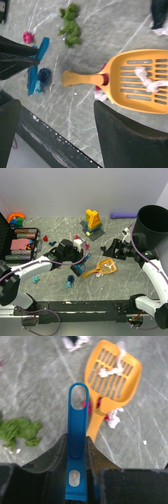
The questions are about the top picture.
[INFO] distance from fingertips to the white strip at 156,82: 17.9 cm
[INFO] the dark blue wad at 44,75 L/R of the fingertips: left
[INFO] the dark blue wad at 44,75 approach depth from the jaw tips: 21.2 cm
